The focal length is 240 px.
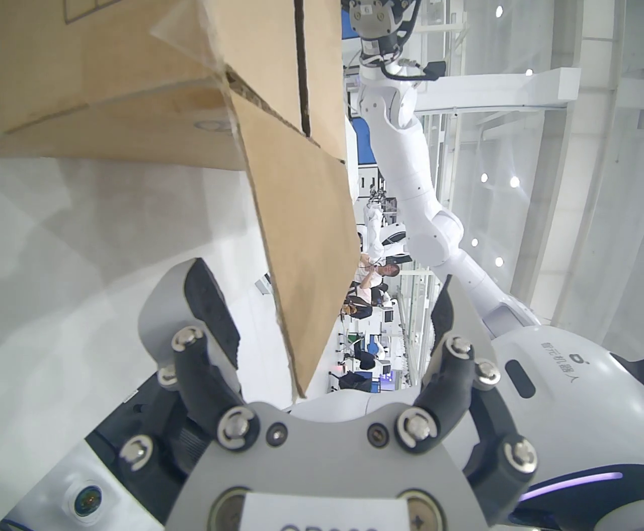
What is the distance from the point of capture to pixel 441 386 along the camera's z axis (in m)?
0.070

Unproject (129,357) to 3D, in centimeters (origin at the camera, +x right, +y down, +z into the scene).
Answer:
(-17.4, 8.0, 20.1)

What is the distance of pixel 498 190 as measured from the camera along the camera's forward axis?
5403mm

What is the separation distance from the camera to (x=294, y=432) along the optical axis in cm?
6.0

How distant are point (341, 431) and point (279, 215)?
81 mm

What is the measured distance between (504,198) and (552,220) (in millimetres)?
1415

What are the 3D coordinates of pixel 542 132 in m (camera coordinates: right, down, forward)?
(3.871, -2.409, 4.039)

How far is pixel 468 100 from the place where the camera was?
13.731 feet

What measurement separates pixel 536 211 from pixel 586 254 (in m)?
1.166

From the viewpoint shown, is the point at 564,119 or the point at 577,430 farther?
the point at 564,119

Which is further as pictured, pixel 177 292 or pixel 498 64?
pixel 498 64

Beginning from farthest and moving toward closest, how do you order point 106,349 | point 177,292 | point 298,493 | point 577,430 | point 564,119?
point 564,119
point 577,430
point 106,349
point 177,292
point 298,493

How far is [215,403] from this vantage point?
0.214 feet

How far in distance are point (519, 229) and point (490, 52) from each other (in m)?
3.595

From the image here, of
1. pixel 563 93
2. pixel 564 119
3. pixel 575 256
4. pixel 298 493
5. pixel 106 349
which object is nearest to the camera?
pixel 298 493

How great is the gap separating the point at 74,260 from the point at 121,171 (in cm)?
8.2

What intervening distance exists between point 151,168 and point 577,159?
5.466 m

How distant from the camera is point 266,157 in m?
0.095

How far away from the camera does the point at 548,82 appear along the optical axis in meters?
3.243

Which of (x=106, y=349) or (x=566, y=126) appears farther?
(x=566, y=126)

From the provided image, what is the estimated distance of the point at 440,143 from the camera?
5.880 m

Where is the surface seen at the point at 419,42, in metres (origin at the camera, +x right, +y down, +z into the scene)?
(1.888, -4.649, 4.710)

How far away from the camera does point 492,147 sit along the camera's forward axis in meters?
5.414
